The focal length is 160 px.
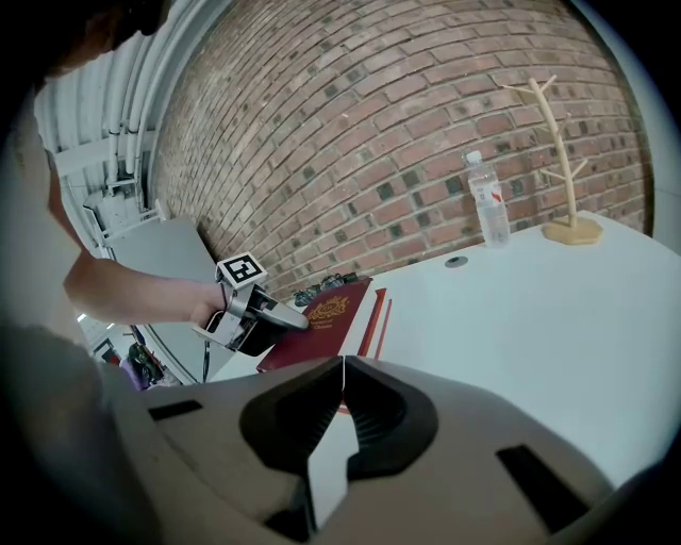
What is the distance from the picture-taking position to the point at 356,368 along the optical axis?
0.09m

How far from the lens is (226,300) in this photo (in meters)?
0.21

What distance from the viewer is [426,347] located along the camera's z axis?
212mm

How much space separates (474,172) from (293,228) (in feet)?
1.91

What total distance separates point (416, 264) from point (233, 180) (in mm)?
819

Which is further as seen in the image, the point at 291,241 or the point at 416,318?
the point at 291,241

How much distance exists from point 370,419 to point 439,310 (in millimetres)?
244

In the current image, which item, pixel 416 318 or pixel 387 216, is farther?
pixel 387 216

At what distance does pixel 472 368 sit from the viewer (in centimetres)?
14.6

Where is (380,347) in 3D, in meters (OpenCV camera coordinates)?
(0.062, 0.118, 0.256)

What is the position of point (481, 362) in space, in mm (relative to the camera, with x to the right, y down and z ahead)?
(166, 102, 145)

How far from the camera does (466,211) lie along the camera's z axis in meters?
0.35

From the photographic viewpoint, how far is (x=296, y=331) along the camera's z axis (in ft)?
0.85

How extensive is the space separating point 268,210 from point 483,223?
70.6cm

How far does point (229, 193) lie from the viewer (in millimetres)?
614

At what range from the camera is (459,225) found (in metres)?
0.38

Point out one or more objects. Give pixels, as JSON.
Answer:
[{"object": "clear plastic bottle", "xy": [486, 196]}]

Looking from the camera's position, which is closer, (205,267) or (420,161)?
(420,161)
